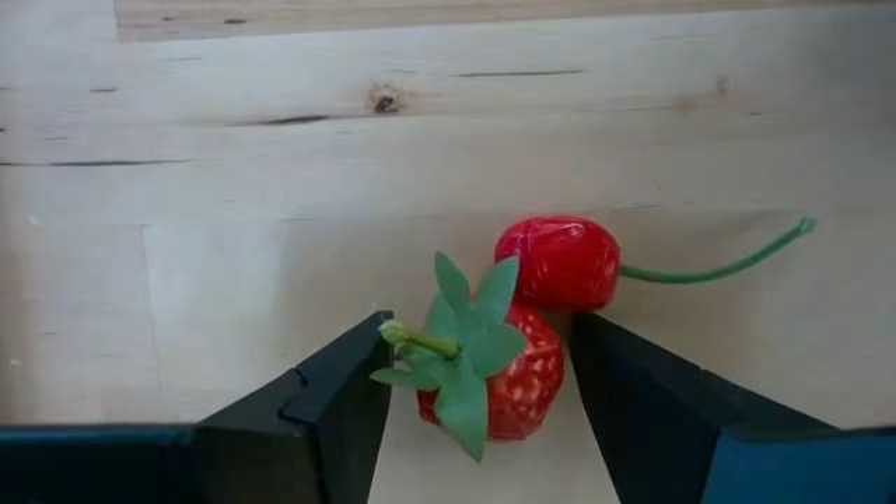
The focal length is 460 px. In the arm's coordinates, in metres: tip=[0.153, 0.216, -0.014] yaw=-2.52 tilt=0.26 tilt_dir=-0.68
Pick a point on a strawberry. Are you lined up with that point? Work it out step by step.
Strawberry: at (493, 381)
Where the gripper would land: (493, 335)
Offset right in the image: about 0.000 m
Offset up in the image: about -0.003 m
Image right, in the arm's axes = (cos(yaw), sin(yaw)) = (cos(-2.52), sin(-2.52)) = (-0.813, -0.582)
Image up, in the arm's axes = (-sin(yaw), cos(yaw)) = (0.582, -0.813)
Move = offset right * image right + offset up * image up = 0.000 * (-0.813, -0.582) + (-0.003) * (0.582, -0.813) = (-0.002, 0.002) m
Target = tip + move = (0.153, 0.216) + (-0.002, 0.002) = (0.151, 0.218) m
Distance to move = sqrt((-0.002)^2 + 0.002^2) = 0.003 m
Lined up (within 0.02 m)? 0.003 < 0.02, so yes
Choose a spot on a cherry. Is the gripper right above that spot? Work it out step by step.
Cherry: at (562, 262)
Where the gripper would land: (493, 335)
Offset right in the image: about 0.014 m
Offset up in the image: about 0.020 m
Image right, in the arm's axes = (cos(yaw), sin(yaw)) = (cos(-2.52), sin(-2.52)) = (-0.813, -0.582)
Image up, in the arm's axes = (-sin(yaw), cos(yaw)) = (0.582, -0.813)
Move = offset right * image right + offset up * image up = 0.014 * (-0.813, -0.582) + 0.020 * (0.582, -0.813) = (0.000, -0.024) m
Target = tip + move = (0.153, 0.216) + (0.000, -0.024) = (0.153, 0.192) m
Distance to move = sqrt(0.000^2 + (-0.024)^2) = 0.024 m
Lined up (within 0.02 m)? 0.024 >= 0.02, so no
